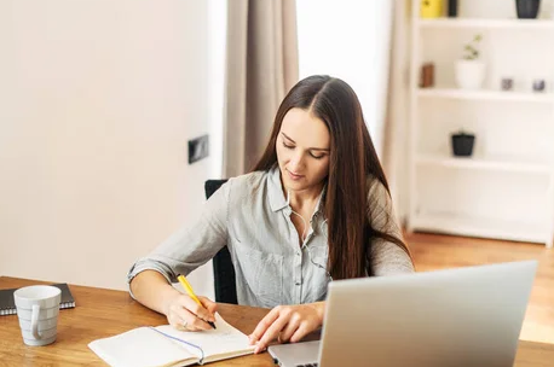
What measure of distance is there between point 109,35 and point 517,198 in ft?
9.89

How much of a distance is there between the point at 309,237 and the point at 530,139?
3.15 metres

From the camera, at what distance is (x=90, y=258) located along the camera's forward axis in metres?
2.51

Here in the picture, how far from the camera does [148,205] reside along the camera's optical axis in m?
2.80

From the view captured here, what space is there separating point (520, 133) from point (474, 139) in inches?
10.3

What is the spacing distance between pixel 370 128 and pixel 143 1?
1.96 metres

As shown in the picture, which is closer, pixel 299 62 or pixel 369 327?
pixel 369 327

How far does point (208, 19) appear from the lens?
3.10 m

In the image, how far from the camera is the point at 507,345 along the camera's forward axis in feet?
4.69

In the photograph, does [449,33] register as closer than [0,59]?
No

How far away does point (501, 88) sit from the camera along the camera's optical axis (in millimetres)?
4682

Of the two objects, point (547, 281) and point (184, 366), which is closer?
point (184, 366)

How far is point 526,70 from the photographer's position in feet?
15.5

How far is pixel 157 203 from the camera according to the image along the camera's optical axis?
2.86m

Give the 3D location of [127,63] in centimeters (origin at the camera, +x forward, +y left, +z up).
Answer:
(259, 43, 35)

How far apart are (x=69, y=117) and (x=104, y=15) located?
0.32 meters

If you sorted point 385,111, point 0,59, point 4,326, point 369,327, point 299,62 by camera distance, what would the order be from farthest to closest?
point 385,111
point 299,62
point 0,59
point 4,326
point 369,327

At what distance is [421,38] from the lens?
487cm

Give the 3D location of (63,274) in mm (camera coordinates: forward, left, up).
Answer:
(2379, 564, -241)

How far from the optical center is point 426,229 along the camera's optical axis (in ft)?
16.0

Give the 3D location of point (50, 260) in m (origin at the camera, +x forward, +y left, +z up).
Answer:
(2.31, 0.58, -0.20)

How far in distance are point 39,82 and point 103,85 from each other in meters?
0.31

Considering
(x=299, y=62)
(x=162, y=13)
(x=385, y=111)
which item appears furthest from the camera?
(x=385, y=111)
